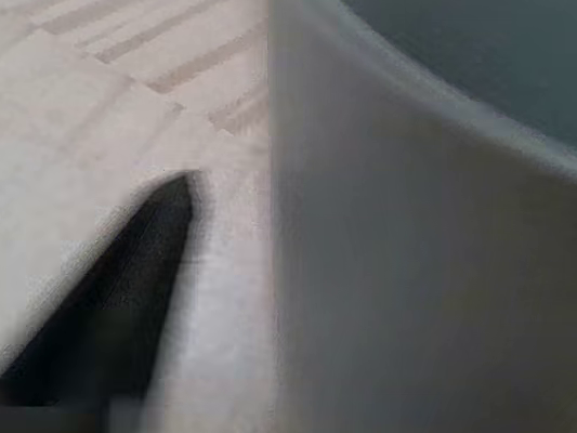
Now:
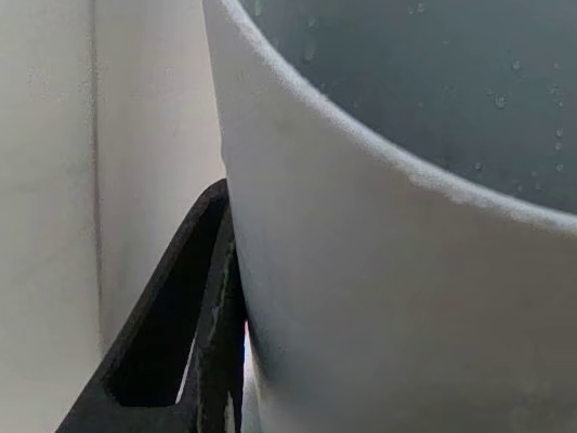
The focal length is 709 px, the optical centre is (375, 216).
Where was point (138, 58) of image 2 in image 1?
out of view
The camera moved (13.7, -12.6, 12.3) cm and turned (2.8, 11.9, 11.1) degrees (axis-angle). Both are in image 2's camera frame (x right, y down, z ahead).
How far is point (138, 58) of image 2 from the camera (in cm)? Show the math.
In image 1: out of view, so can't triangulate
Estimated depth ≈ 9.9 cm
